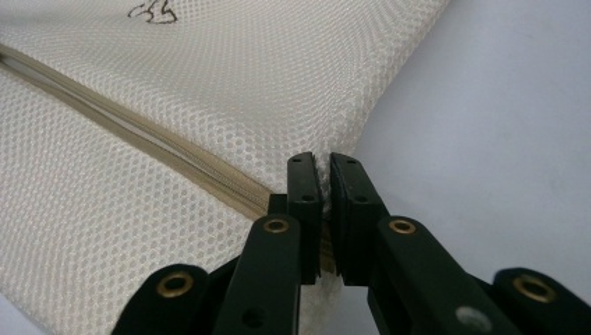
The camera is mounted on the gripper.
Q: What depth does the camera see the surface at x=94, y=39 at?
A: Roughly 207 millimeters.
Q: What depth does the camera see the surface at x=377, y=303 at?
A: Roughly 71 millimeters.
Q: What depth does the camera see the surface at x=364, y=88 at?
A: Roughly 140 millimeters.
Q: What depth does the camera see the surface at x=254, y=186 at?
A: Roughly 111 millimeters.
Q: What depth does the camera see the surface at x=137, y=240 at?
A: Roughly 112 millimeters.
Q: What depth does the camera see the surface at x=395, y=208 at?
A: Roughly 141 millimeters.
